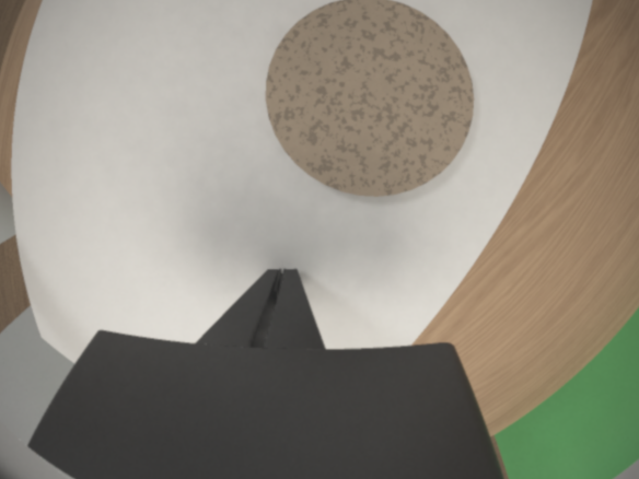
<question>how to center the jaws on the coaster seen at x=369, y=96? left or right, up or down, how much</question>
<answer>Right by 3.9 centimeters, up by 8.8 centimeters.</answer>
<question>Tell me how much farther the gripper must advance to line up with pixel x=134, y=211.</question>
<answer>About 0.8 centimeters.</answer>
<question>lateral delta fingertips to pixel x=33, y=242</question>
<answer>Left by 22.7 centimeters.</answer>
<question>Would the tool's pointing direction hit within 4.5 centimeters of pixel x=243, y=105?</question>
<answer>Nope.</answer>
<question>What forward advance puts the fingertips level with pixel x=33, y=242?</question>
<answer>About 1.4 centimeters.</answer>
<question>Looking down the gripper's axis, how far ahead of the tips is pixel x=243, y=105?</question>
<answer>About 0.8 centimeters.</answer>
